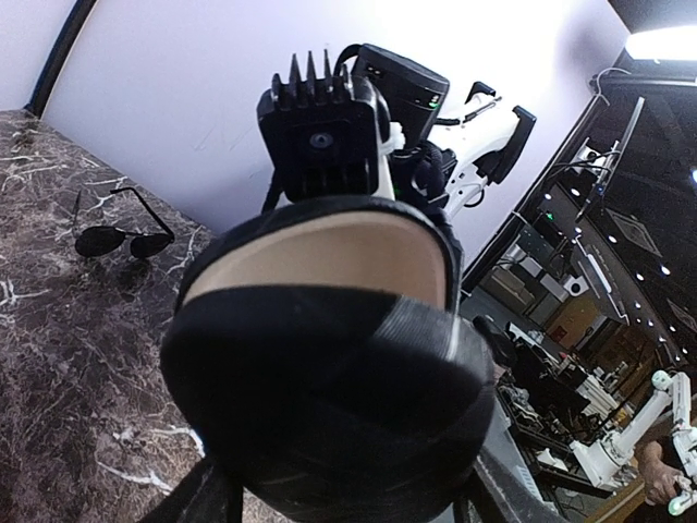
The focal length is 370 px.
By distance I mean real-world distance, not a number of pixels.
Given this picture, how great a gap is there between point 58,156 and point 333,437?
669 millimetres

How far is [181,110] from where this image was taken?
24.94 inches

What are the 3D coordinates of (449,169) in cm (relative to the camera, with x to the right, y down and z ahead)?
(9.8, -8.3, 31.7)

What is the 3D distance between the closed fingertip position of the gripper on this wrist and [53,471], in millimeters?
234

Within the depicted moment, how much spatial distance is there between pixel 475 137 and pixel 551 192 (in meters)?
0.493

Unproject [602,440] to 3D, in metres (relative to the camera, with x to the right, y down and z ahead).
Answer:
(0.674, 0.454, 0.715)

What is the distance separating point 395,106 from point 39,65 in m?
0.796

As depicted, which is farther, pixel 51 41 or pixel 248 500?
pixel 51 41

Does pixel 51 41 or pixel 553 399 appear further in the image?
pixel 553 399

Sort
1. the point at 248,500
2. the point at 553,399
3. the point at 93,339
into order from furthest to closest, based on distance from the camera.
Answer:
the point at 553,399 → the point at 93,339 → the point at 248,500

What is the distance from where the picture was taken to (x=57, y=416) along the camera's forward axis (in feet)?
0.693

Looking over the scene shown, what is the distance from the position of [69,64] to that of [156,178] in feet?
1.125

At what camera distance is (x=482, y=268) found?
0.770 m

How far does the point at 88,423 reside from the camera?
0.749 feet

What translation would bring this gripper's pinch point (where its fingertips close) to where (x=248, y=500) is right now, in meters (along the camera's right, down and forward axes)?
(-0.079, 0.146, 0.173)

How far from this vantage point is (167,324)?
38.6 centimetres

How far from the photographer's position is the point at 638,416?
2.183ft

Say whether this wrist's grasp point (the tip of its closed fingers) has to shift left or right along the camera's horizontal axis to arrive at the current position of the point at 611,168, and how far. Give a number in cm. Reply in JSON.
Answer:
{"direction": "right", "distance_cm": 52.3}

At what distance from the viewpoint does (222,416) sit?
0.073 metres

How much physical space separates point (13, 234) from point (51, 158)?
24.0 centimetres

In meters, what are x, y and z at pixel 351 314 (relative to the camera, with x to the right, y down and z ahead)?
(0.002, 0.009, 0.066)

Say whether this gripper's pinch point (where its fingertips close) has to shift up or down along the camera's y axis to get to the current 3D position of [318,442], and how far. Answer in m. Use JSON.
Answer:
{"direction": "up", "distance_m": 0.016}

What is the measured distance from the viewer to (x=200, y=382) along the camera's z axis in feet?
0.231

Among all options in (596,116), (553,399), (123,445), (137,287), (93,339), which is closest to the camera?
(123,445)

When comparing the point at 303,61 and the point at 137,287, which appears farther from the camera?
the point at 303,61

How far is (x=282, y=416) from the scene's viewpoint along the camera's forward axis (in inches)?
2.78

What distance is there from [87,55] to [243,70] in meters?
0.356
